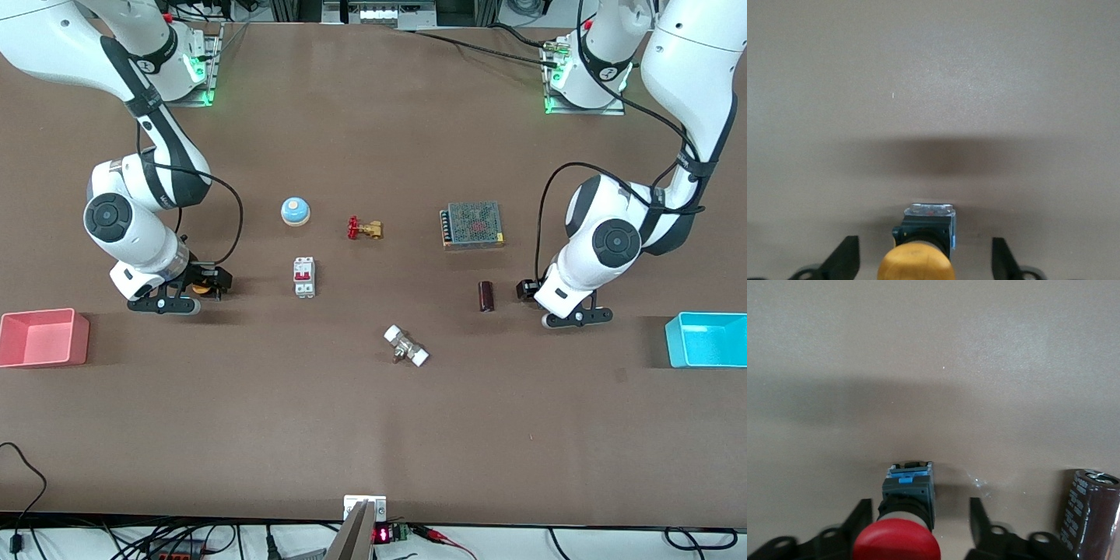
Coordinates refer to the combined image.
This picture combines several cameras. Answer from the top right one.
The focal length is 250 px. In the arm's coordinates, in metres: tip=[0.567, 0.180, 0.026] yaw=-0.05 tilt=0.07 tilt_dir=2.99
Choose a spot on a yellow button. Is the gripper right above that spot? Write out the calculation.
Yellow button: pixel (915, 277)
Where the gripper would land: (927, 245)
Error right in the image ≈ 0.000 m
Error up in the image ≈ 0.005 m (measured parallel to the ground, though from here the point appears below the landing spot)
Image right, in the arm's axes = (cos(yaw), sin(yaw)) = (cos(-0.05), sin(-0.05)) = (0.999, -0.050)
Image up, in the arm's axes = (-sin(yaw), cos(yaw)) = (0.050, 0.999)
Move = error right × image right + error up × image up = 0.000 × (0.999, -0.050) + 0.005 × (0.050, 0.999) = (0.000, 0.005) m
Target = tip + move = (0.567, 0.180) + (0.000, 0.005) = (0.567, 0.185) m
Distance to move = √(0.000² + 0.005²) = 0.005 m
Lined up (within 0.02 m)? 0.005 < 0.02, so yes
